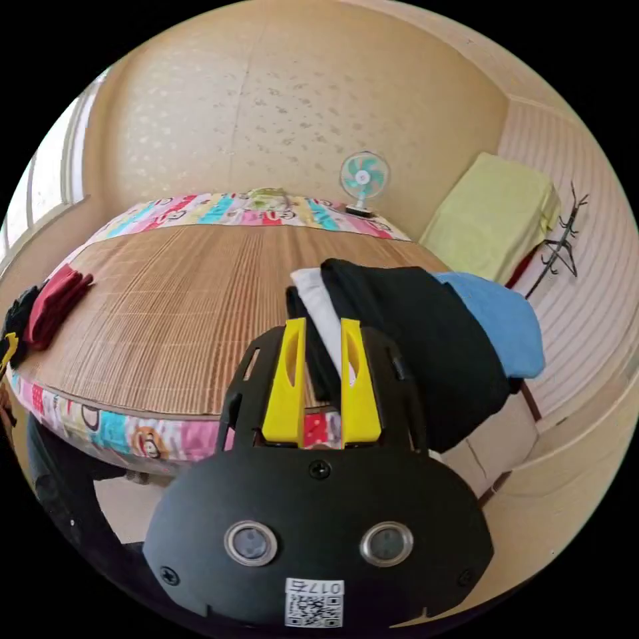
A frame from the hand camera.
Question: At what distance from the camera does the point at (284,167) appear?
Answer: It's about 96.4 centimeters away.

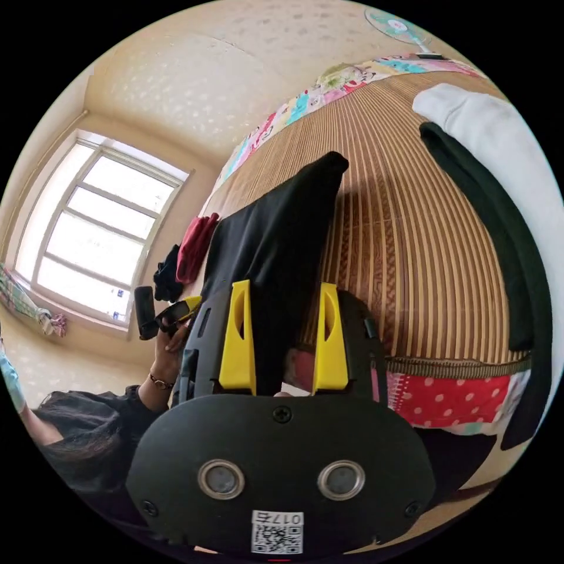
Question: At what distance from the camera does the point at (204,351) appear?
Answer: It's about 7.1 centimeters away.

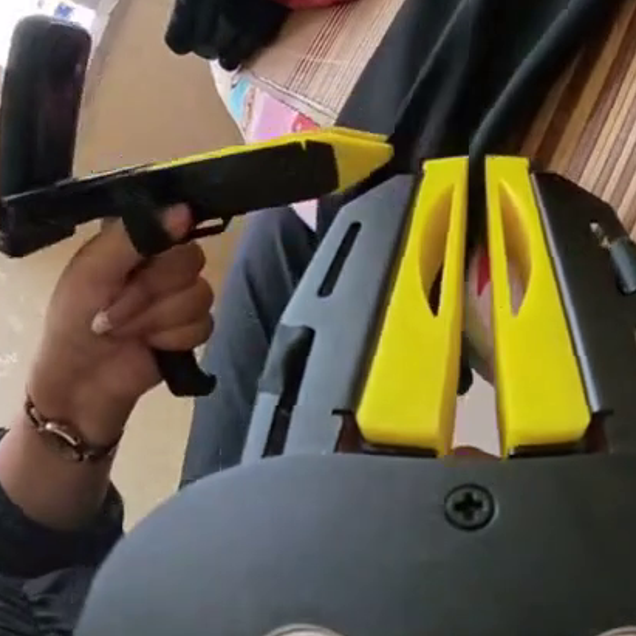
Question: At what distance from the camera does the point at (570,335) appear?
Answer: It's about 6.7 centimeters away.

